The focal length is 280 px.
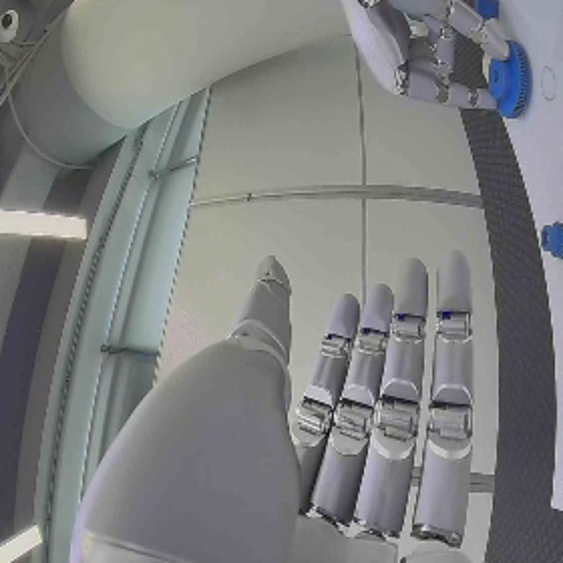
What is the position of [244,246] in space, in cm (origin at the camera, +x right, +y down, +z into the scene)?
(-15.7, -12.2, 115.1)

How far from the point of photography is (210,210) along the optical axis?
1.27 meters

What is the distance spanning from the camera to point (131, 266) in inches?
74.06

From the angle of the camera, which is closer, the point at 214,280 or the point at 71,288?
the point at 214,280

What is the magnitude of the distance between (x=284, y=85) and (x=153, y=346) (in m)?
1.44

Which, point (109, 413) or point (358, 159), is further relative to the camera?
point (109, 413)

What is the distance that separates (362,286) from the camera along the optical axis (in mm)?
932

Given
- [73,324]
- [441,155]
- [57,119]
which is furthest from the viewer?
[73,324]

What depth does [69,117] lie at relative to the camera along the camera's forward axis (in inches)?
49.35

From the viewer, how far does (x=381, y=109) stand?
3.705 feet

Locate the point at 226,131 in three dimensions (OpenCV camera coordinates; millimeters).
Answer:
(-279, -650, 1383)

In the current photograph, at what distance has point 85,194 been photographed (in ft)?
5.80

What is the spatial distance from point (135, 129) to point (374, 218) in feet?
6.25

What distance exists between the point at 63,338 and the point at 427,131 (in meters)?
2.22

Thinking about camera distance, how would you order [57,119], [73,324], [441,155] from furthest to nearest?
1. [73,324]
2. [57,119]
3. [441,155]

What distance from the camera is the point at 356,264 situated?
0.98 m

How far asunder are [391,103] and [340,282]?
0.73 meters

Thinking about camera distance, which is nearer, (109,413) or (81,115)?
(81,115)

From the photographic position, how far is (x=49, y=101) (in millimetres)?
1107

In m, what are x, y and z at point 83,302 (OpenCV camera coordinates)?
(-1.402, 0.061, 1.611)

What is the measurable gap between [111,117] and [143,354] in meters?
1.23

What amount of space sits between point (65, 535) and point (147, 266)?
1680 mm

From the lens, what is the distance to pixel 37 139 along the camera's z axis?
127.7 centimetres
